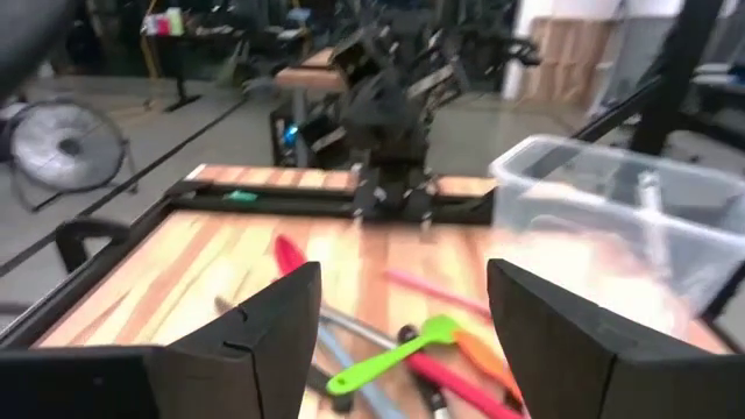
how much further does the gripper need to advance to be level with the green spatula located at (x=390, y=356) Answer: 15.9 cm
